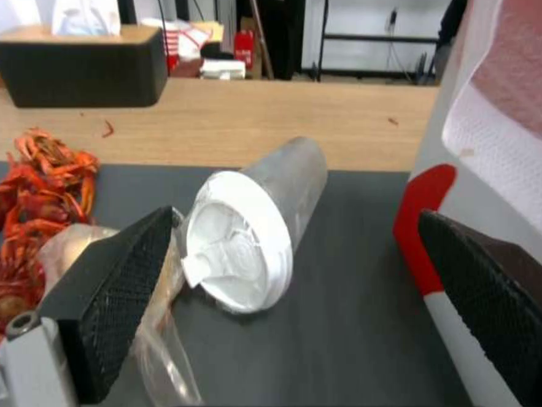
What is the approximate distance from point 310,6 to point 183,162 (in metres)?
2.318

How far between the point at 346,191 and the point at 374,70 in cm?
252.5

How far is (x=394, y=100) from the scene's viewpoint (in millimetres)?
545

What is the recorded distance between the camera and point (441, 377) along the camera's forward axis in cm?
22.2

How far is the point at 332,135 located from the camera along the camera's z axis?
1.485ft

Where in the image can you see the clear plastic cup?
(262, 220)

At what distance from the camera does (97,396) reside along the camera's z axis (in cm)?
7.4

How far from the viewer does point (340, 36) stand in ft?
7.817

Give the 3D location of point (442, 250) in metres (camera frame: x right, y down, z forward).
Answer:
(0.062, 0.013, 0.108)

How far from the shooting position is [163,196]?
35.1 centimetres

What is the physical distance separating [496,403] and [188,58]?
3.096 ft

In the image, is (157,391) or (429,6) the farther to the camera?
(429,6)

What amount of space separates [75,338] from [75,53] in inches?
19.51

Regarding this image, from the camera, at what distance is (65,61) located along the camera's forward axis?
452 mm

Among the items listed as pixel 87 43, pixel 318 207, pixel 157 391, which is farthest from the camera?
pixel 87 43

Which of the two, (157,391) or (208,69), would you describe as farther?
(208,69)

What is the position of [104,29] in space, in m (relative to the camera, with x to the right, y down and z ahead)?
(-0.267, -0.210, 0.474)

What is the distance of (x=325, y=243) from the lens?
308mm
